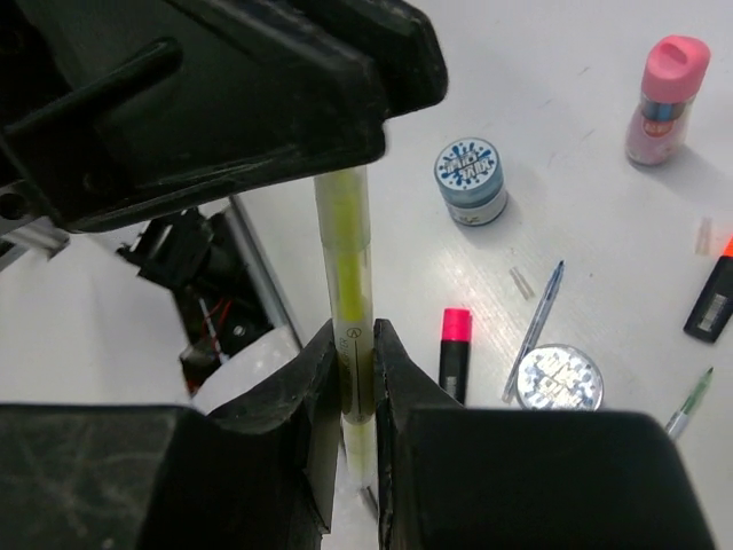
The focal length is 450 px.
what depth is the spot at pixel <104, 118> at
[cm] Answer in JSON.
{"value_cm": 9.2}
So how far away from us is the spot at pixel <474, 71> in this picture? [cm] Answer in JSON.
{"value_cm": 56.1}
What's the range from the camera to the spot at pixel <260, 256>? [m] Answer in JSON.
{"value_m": 0.572}
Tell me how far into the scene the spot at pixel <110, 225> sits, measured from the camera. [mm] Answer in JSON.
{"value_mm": 102}
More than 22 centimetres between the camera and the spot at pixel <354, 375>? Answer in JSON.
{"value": false}
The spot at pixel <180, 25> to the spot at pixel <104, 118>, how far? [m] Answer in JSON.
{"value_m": 0.033}
